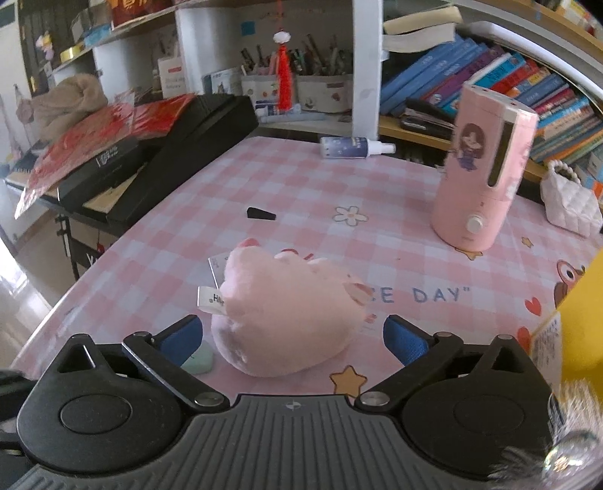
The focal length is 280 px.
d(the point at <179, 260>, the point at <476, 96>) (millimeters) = 324
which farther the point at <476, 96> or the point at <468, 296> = point at <468, 296>
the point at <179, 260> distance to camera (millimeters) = 273
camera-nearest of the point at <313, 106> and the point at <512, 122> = point at <512, 122>
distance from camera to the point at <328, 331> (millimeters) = 155
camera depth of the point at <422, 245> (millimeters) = 274
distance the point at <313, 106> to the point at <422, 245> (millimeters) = 441
